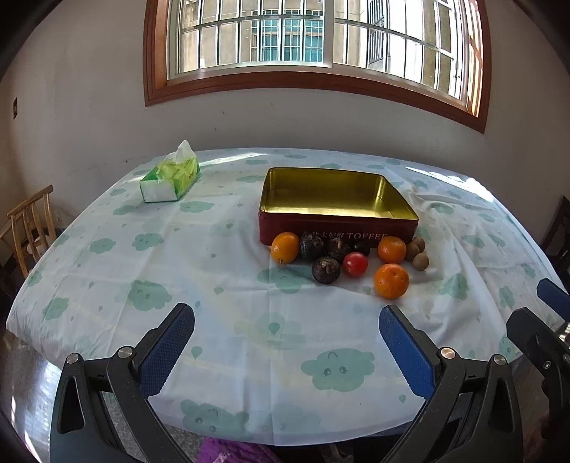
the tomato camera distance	25.0 centimetres.
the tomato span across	3.0 centimetres.
